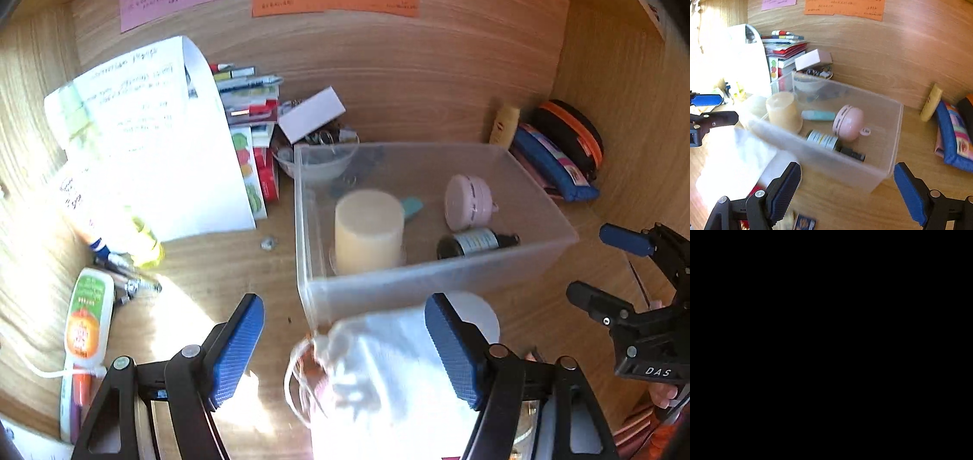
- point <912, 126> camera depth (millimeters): 297
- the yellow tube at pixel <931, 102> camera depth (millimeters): 276
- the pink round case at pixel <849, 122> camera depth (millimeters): 216
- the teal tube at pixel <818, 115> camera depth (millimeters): 295
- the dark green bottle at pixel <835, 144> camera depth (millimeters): 202
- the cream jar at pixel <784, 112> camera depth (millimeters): 225
